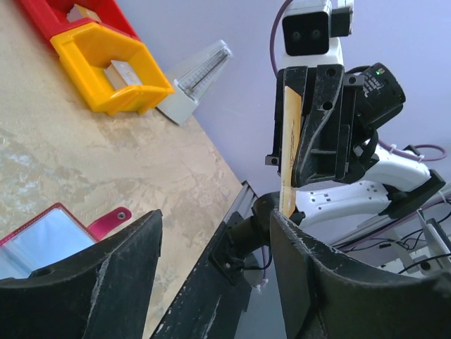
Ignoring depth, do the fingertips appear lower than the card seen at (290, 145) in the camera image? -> Yes.
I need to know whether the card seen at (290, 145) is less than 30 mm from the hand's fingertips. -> No.
